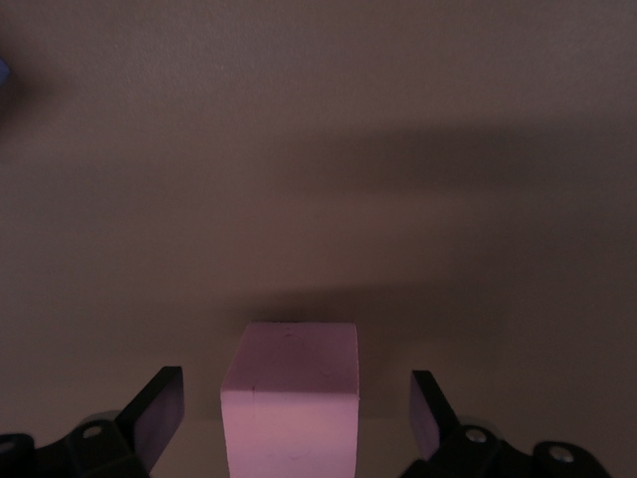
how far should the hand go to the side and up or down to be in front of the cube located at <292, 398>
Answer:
0.3 cm to the left, 0.9 cm down.
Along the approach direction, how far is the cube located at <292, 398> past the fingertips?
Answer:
Approximately 1.0 cm.
